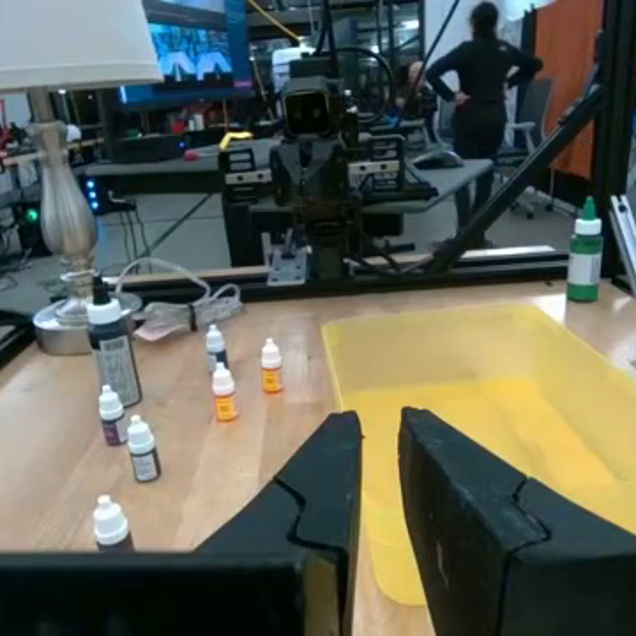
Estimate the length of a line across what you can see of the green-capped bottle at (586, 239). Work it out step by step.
Actual size: about 12.6 cm
Edges: (581, 301), (590, 196)
Size in pixels = sqrt((590 - 581)^2 + (301 - 196)^2) = 105 px
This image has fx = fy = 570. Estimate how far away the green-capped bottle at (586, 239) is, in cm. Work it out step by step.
Distance from the camera = focal length * actual size / size in pixels = 570 * 12.6 / 105 = 68.4 cm
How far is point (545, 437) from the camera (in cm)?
42.4
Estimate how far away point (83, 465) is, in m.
0.434
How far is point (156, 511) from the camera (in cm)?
37.9
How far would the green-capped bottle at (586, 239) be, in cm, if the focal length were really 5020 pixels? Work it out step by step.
Distance from the camera = focal length * actual size / size in pixels = 5020 * 12.6 / 105 = 602.4 cm
